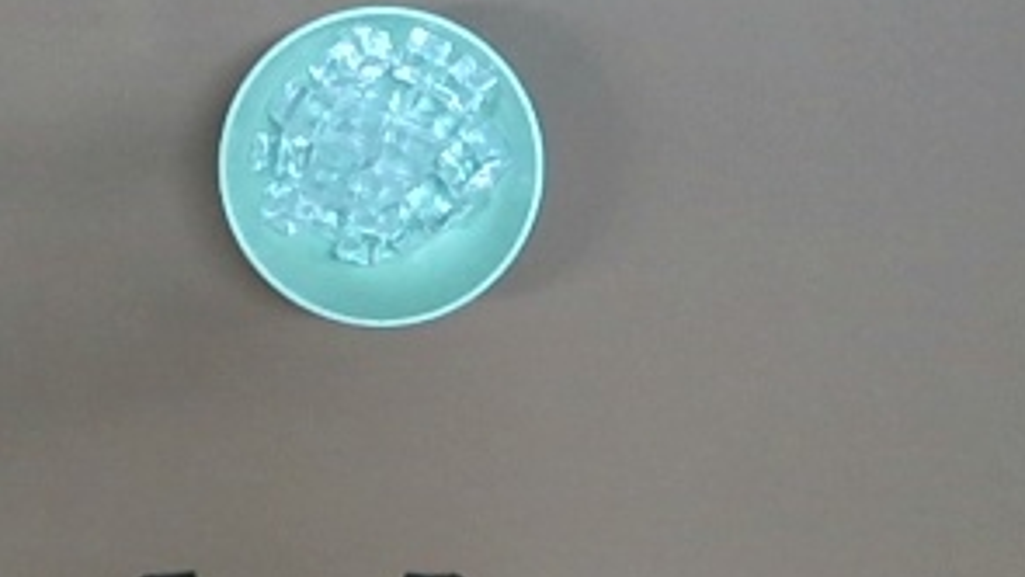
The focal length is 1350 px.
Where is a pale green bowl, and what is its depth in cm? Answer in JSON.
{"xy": [429, 283], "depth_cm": 58.3}
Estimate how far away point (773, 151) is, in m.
0.61
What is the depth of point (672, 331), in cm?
62.6
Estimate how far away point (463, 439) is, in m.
0.63
